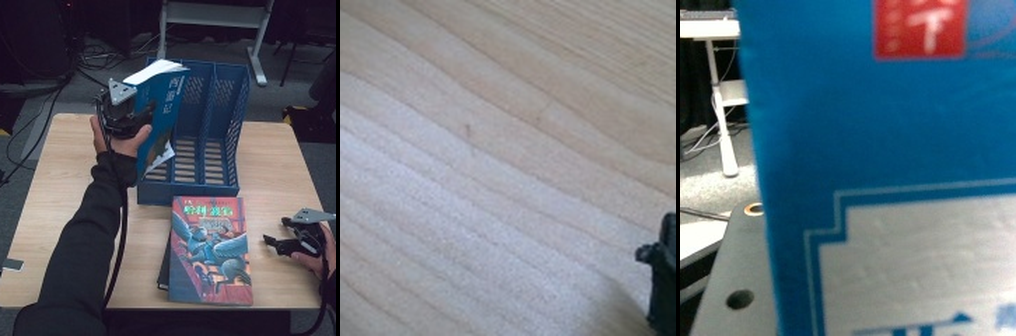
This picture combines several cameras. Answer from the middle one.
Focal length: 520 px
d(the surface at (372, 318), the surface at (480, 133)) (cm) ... 5.2
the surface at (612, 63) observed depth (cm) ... 14.8
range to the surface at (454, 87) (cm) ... 13.4
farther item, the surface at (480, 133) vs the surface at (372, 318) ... surface at (480, 133)
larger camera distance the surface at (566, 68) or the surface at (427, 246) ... surface at (566, 68)
